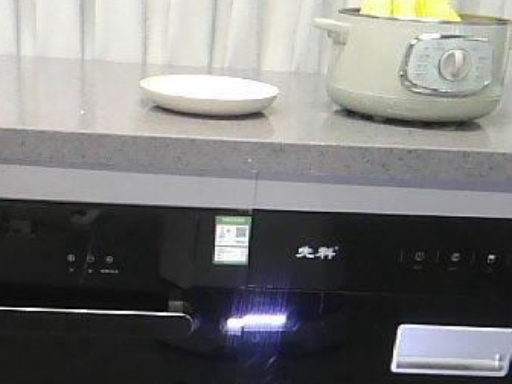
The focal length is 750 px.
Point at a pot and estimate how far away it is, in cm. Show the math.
Position in the image: (433, 70)
Edge pixels: (332, 61), (505, 71)
Size in pixels = √((505 − 332)² + (71 − 61)²) = 173 px
Real size ≈ 23.1 cm
Depth = focal length × real size ÷ size in pixels = 750 × 23.1 ÷ 173 = 100.1 cm
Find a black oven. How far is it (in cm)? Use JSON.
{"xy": [433, 380], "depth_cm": 106.2}
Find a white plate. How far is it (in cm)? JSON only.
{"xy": [258, 96], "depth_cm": 109.1}
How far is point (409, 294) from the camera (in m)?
1.01
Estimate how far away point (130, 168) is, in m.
0.91
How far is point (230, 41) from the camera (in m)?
1.45
